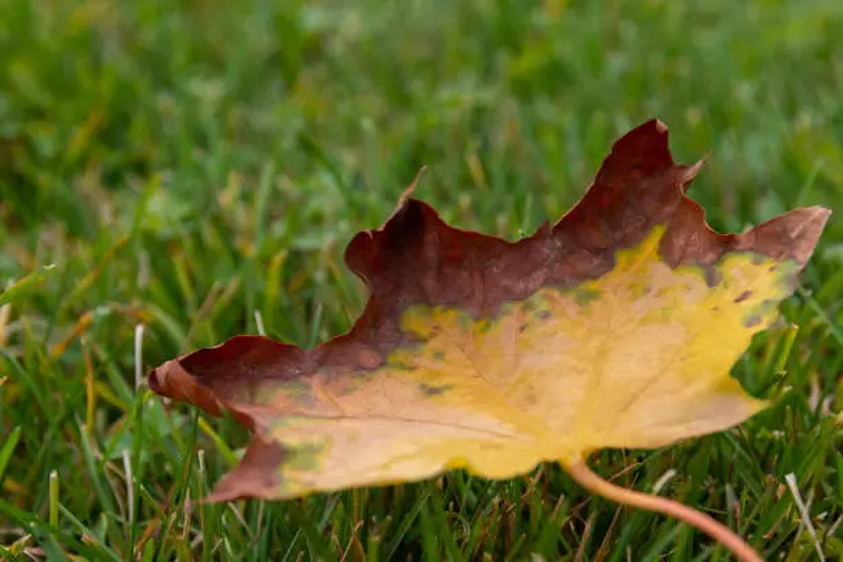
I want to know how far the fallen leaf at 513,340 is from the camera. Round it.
approx. 11 in
